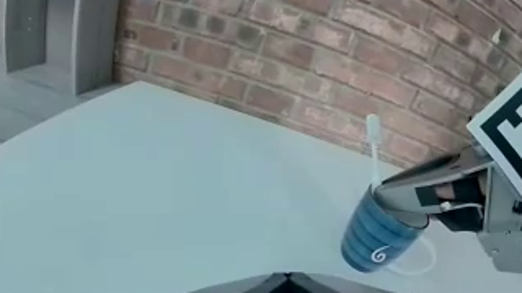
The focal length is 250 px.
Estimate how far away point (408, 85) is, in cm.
50.7
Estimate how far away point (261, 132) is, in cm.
50.9
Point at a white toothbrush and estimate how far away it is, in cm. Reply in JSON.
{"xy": [374, 127], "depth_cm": 24.3}
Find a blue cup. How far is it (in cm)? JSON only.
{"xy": [377, 238], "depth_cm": 23.1}
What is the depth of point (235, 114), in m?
0.541
